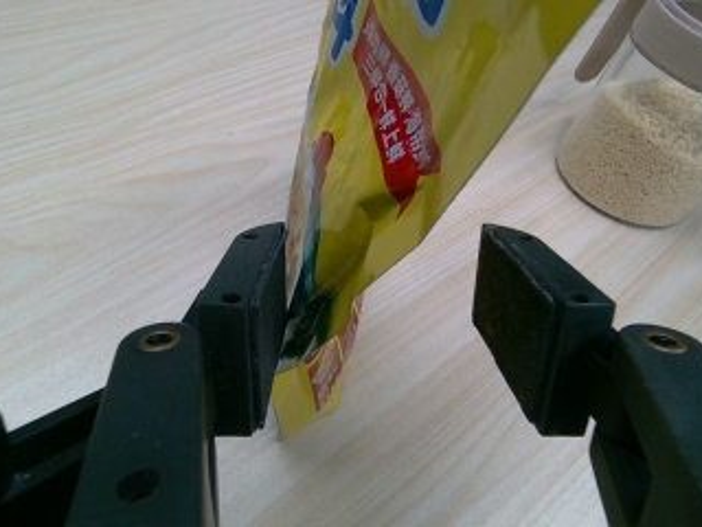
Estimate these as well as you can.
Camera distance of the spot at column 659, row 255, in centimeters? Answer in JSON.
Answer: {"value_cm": 24.4}
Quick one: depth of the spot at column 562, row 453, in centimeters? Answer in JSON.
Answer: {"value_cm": 17.1}
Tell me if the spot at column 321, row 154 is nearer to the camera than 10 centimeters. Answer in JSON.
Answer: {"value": true}
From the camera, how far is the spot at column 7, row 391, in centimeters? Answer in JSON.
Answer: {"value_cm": 15.4}
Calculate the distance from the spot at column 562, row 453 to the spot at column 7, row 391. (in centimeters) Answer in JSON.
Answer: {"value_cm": 19.1}
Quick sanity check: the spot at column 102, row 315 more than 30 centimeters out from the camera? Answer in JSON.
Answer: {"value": false}
